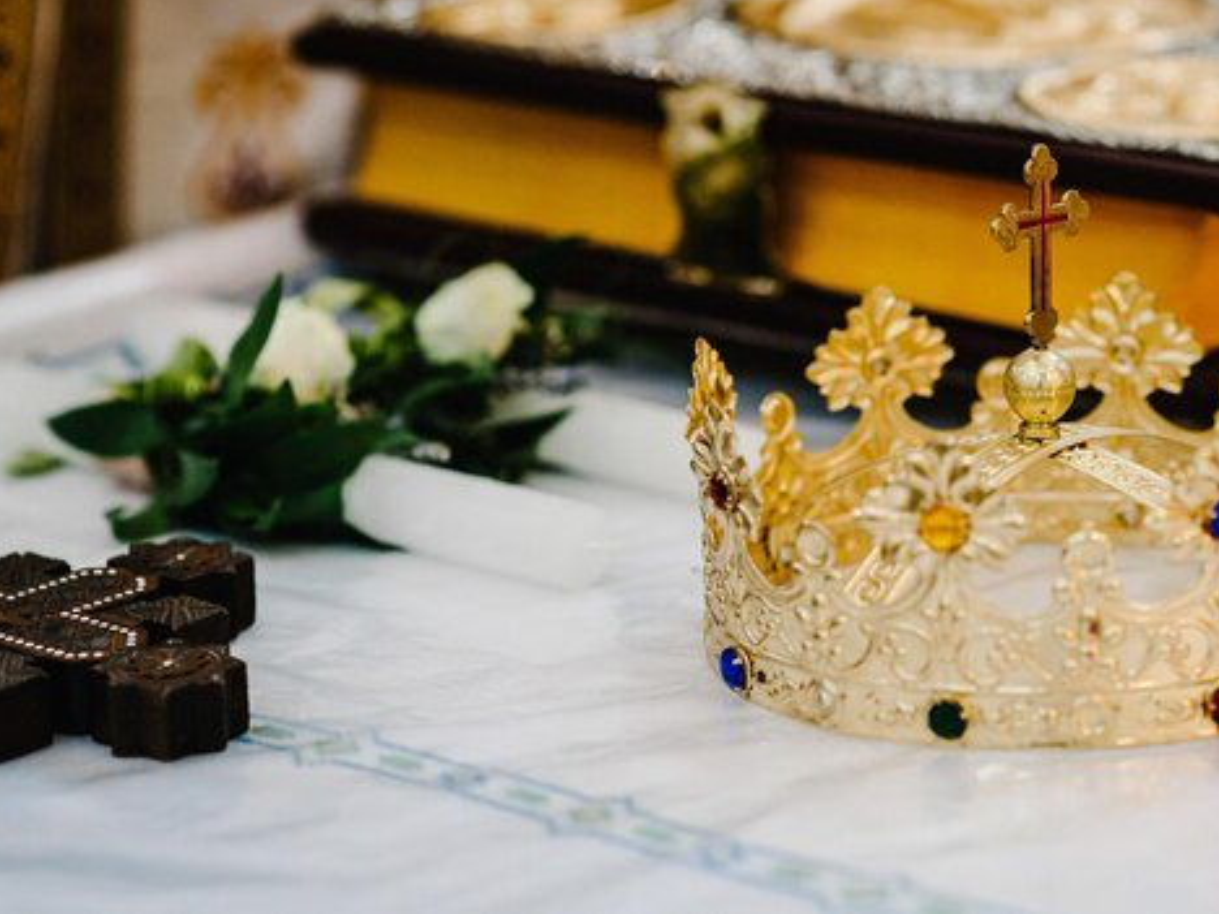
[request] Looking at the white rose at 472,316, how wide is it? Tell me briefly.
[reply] The span of the white rose at 472,316 from edge to edge is 3.7cm.
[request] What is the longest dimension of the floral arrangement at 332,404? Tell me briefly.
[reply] The longest measurement of the floral arrangement at 332,404 is around 17.3cm.
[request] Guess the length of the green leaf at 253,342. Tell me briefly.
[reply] The length of the green leaf at 253,342 is about 4.0cm.
